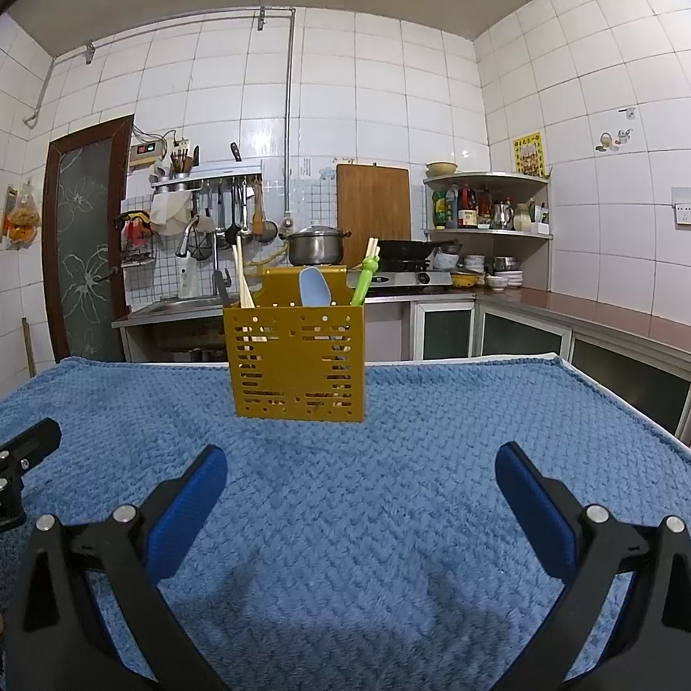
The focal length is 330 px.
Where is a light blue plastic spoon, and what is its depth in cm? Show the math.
Pixel: (314, 287)
Edges: (312, 267), (316, 306)
Apparent size = √((316 − 312)² + (306 − 267)²) = 39 px
Actual size ≈ 4.1 cm
Distance = focal length × actual size ÷ apparent size = 330 × 4.1 ÷ 39 = 34.7 cm
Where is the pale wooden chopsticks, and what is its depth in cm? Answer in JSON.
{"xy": [242, 283], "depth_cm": 37.8}
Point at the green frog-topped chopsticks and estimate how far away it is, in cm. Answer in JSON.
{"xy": [365, 279], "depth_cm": 36.6}
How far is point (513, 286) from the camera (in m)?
1.71
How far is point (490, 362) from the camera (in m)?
0.52
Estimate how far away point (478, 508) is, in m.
0.22
